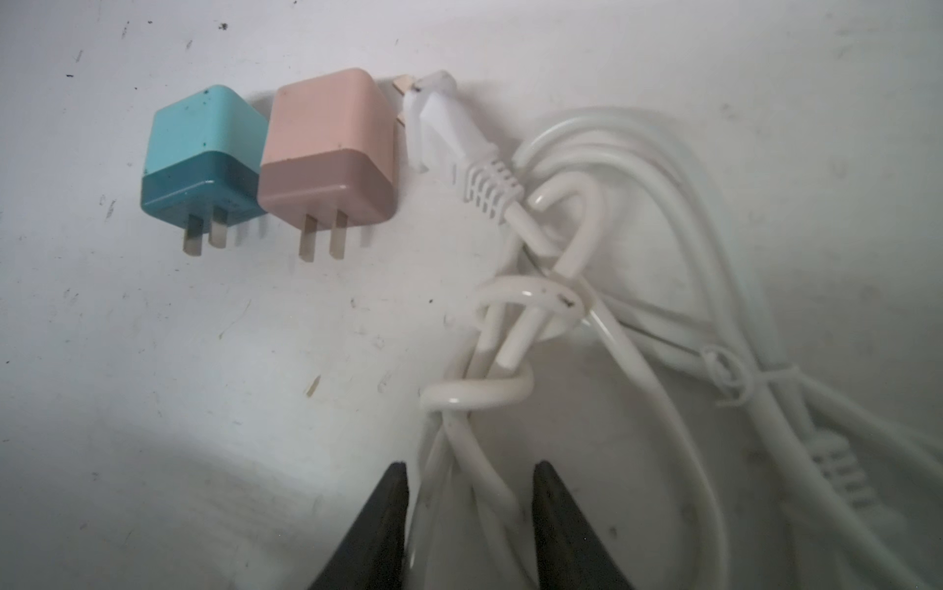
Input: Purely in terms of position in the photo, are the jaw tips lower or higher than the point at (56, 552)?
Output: Higher
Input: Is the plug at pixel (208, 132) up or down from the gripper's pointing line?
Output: up
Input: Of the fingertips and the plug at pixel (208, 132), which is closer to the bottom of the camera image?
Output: The fingertips
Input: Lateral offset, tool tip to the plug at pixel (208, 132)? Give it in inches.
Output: 3.9 to the left
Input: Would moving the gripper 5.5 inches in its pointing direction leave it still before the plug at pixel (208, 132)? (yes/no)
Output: No
